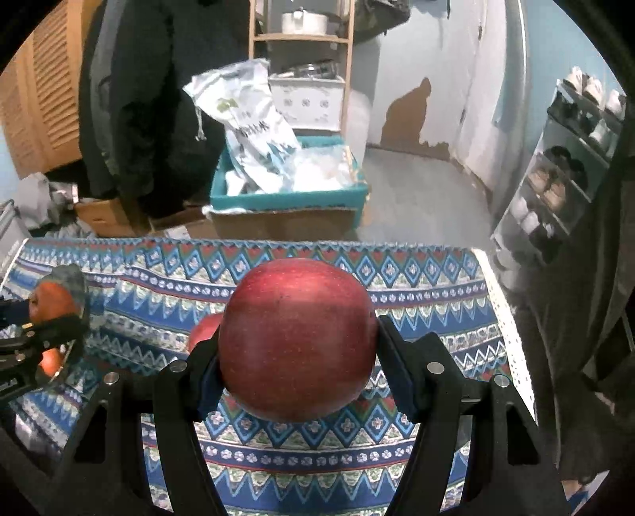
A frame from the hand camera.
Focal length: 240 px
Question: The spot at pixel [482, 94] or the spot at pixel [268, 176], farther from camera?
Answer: The spot at pixel [482, 94].

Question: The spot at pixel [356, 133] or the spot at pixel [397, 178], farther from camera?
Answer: The spot at pixel [397, 178].

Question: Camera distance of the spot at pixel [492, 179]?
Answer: Roughly 119.4 centimeters.

